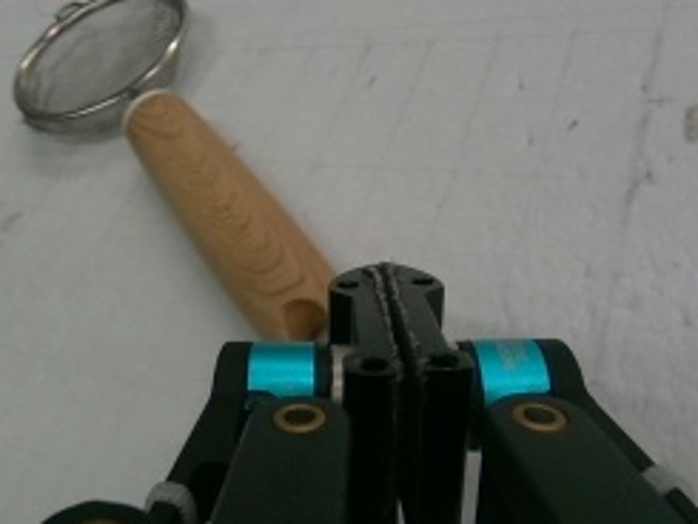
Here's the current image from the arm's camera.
Measure the width of the wooden handle from the image. I need it in millimeters. Just the number.
21
